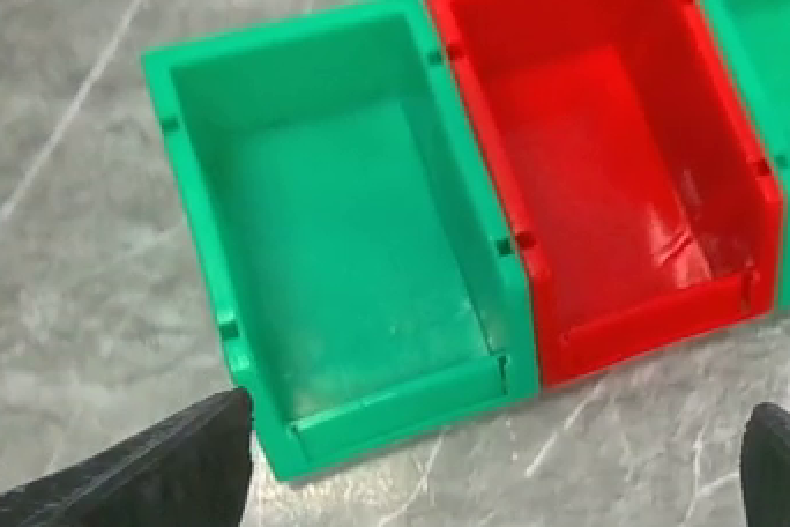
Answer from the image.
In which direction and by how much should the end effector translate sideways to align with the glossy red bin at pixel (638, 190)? right by 5.9 centimeters
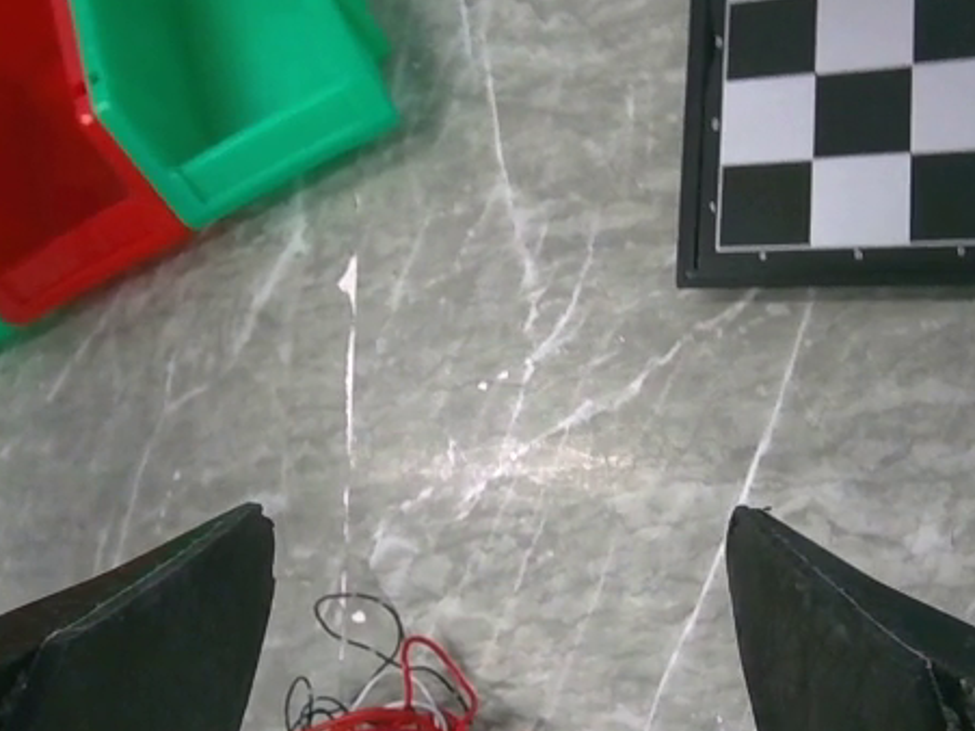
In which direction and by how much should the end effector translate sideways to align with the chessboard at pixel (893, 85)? right by 14.4 centimeters
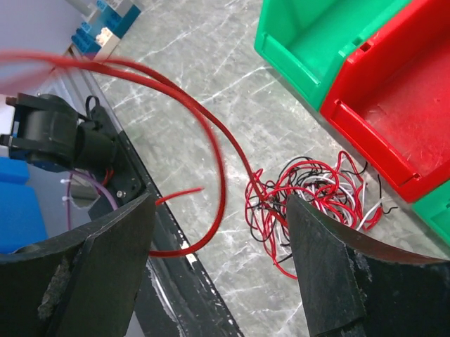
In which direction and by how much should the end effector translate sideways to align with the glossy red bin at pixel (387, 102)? right by 16.5 centimeters
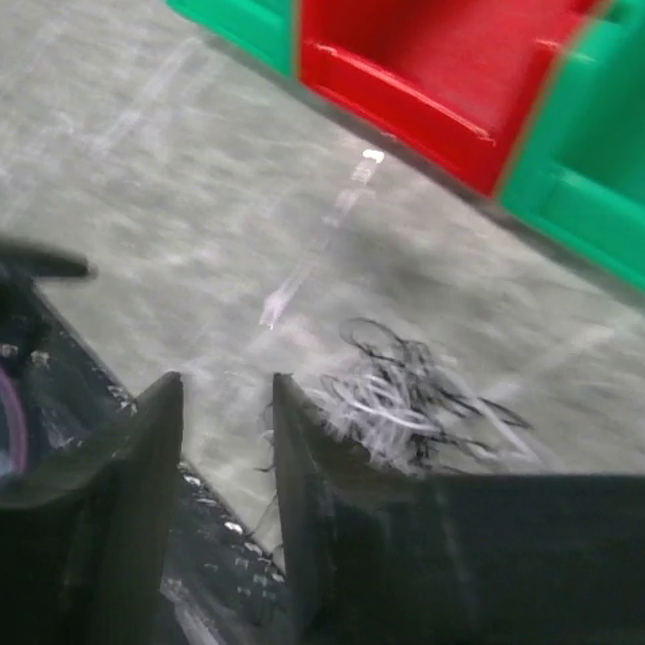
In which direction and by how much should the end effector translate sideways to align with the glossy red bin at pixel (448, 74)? right by 10.4 centimeters
